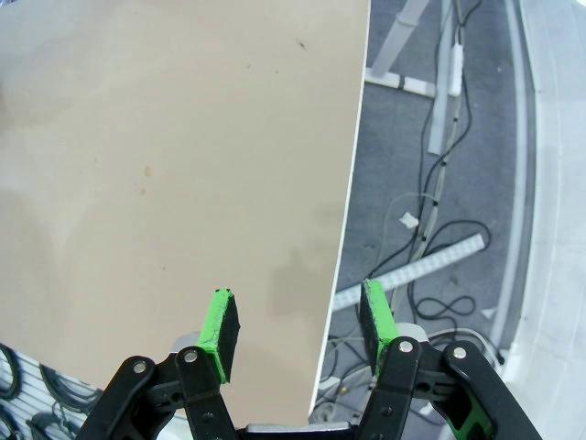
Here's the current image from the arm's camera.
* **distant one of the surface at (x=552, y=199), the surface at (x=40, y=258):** surface at (x=552, y=199)
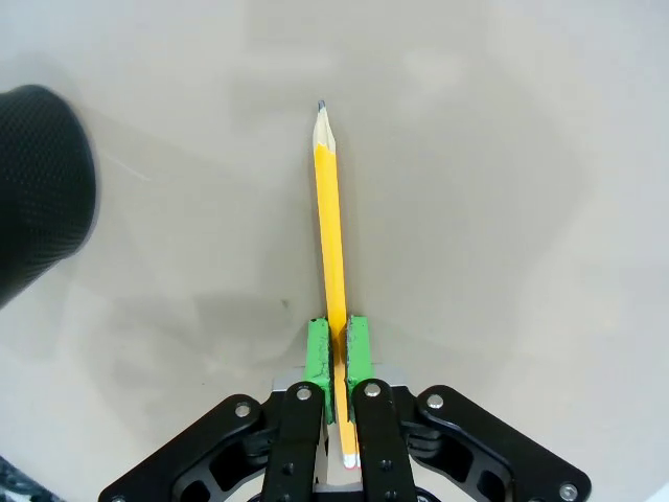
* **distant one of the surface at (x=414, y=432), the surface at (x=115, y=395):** surface at (x=115, y=395)
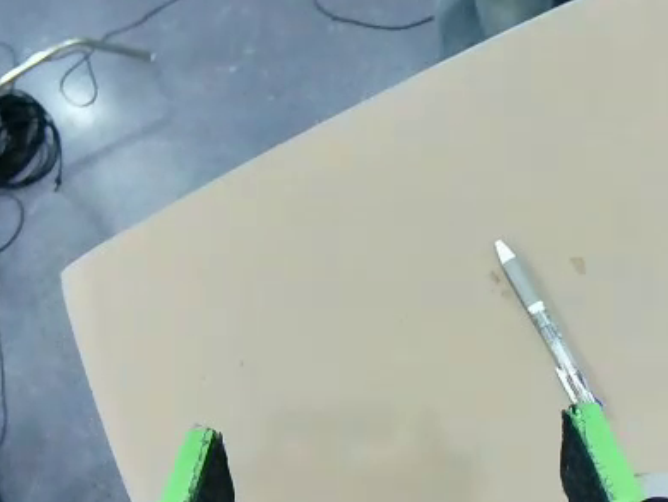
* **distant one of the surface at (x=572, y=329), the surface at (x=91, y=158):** surface at (x=91, y=158)
